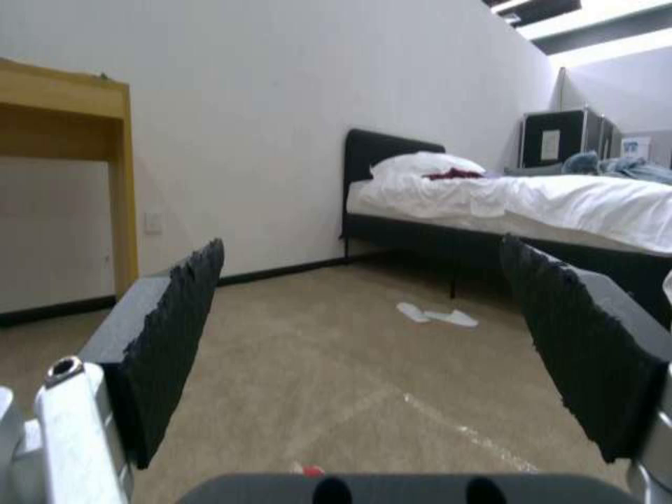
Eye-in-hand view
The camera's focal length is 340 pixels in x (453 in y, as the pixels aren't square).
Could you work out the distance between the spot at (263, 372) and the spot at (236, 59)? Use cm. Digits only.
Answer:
153
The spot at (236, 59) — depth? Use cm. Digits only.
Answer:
209
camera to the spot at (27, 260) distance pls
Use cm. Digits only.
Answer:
156
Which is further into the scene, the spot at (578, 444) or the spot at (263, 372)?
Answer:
spot at (263, 372)
